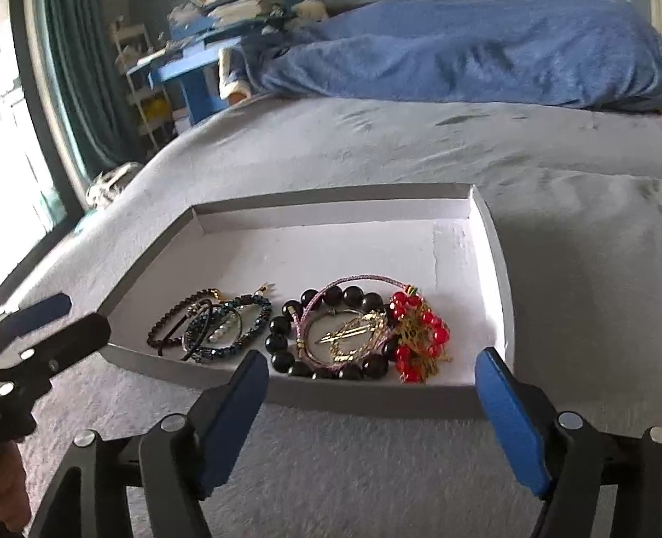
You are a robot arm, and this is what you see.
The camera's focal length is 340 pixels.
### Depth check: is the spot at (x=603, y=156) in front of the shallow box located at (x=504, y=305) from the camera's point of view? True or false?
False

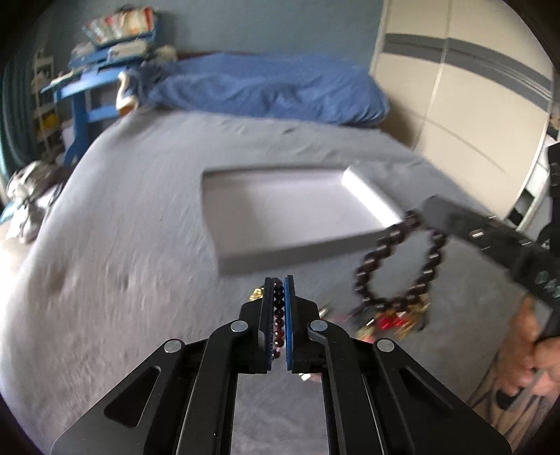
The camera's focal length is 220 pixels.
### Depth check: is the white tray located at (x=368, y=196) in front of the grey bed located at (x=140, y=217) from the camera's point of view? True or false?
False

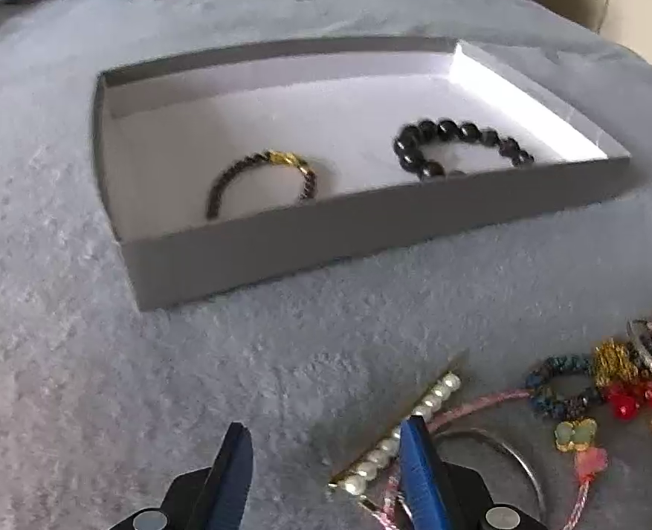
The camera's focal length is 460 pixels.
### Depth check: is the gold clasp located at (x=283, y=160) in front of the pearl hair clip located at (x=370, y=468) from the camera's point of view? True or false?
False

